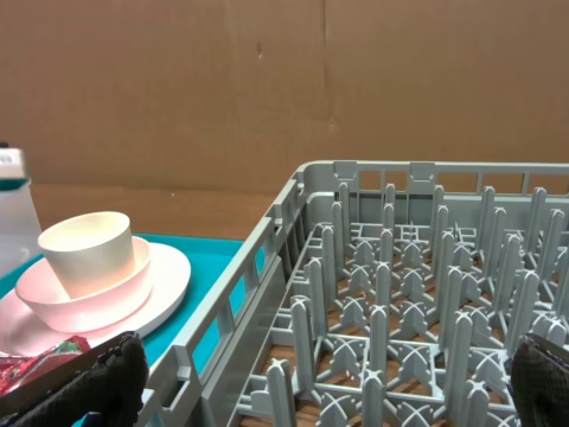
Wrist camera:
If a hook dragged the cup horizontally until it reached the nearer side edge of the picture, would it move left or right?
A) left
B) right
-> A) left
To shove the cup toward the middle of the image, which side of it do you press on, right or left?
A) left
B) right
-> A) left
